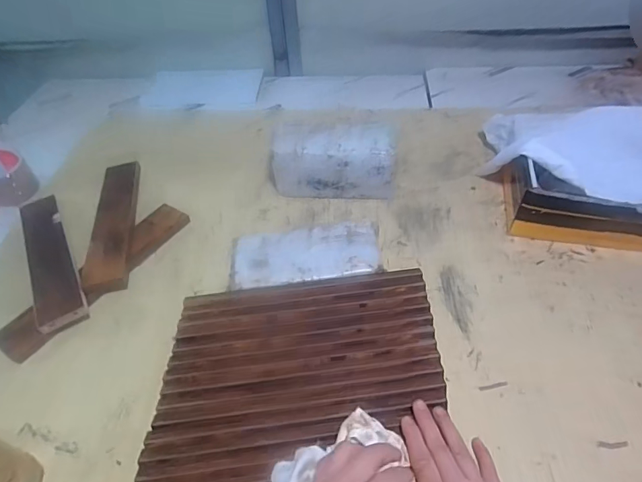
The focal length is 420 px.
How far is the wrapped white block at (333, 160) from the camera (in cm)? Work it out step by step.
Opposite edges: (270, 160), (395, 160)
Actual size ≈ 21.9 cm
Size in the image = 395 - 270 = 125 px
Distance = focal length × actual size / size in the image = 420 × 21.9 / 125 = 73.6 cm
